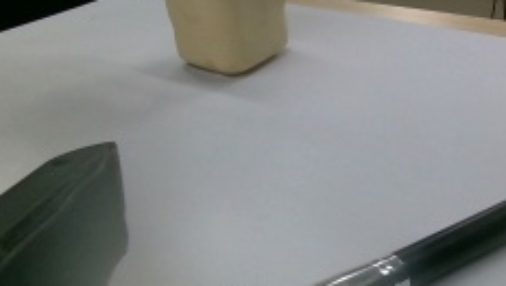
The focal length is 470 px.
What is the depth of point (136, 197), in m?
0.270
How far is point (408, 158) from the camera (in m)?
0.281
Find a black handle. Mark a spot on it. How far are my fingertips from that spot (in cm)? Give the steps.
Where the fingertips would meet: at (348, 162), depth ≈ 11.2 cm
Black handle: at (470, 239), depth ≈ 20.6 cm
Forward = object depth − fingertip depth = 20.6 − 11.2 = 9.4 cm
Right of the fingertips ≈ 6.1 cm
Down from the fingertips ≈ 4.0 cm
Straight-line distance = √(forward² + right² + down²) = √(9.4² + 6.1² + 4.0²) = 11.9 cm
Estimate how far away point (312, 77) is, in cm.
38.6
